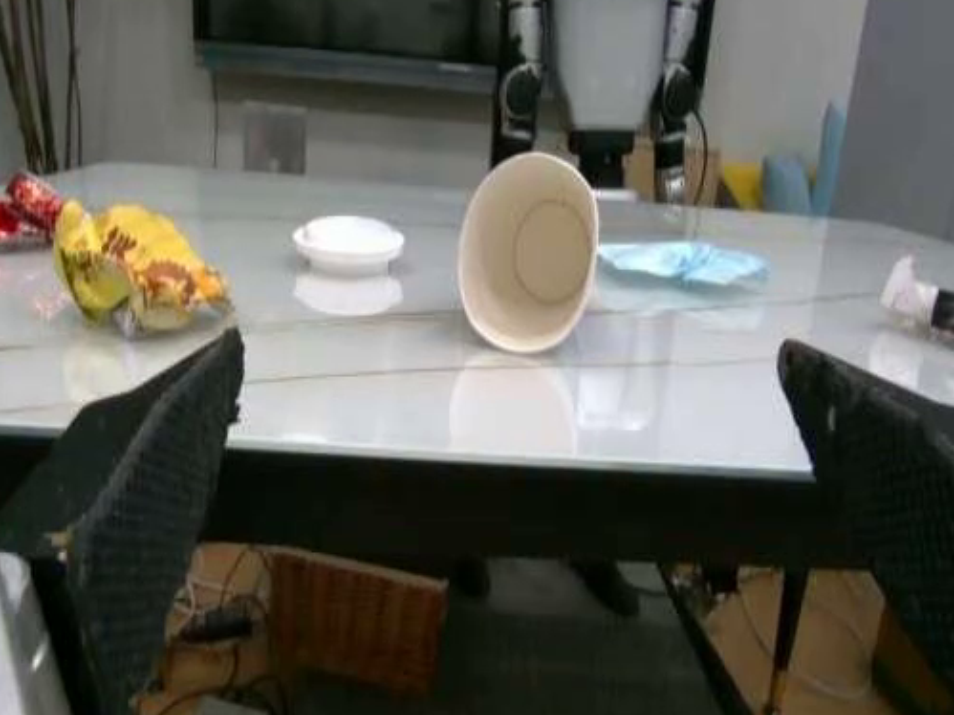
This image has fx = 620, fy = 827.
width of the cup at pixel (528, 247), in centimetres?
8
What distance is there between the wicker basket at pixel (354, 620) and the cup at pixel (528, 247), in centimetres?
80
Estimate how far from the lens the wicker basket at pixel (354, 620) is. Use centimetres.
105
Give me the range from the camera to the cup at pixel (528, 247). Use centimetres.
39
